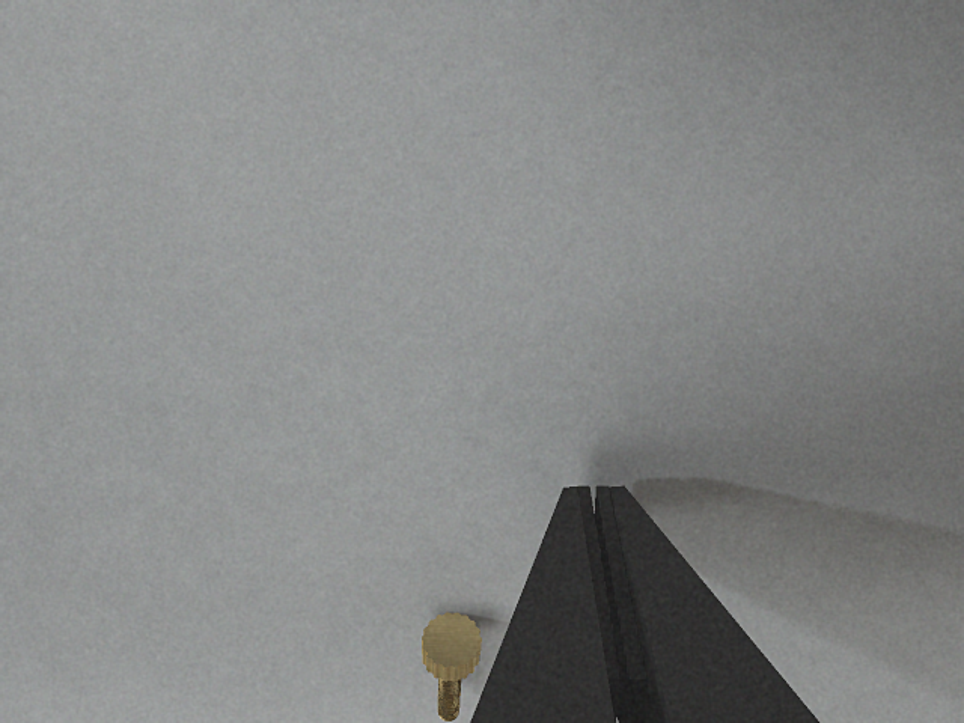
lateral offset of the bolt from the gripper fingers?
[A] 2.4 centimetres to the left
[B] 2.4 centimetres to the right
[A]
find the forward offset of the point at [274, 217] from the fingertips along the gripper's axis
0.6 centimetres
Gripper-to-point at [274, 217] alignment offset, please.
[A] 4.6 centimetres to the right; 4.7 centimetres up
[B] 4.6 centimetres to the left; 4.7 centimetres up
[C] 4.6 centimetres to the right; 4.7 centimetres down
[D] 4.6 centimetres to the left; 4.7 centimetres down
[B]
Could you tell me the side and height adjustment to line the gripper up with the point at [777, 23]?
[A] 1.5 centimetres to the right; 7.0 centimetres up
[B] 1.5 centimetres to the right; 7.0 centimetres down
[A]
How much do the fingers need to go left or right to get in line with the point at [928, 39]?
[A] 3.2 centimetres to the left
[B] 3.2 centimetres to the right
[B]
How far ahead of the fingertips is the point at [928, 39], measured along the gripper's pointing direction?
0.8 centimetres
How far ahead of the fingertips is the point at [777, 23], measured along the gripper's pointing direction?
0.8 centimetres
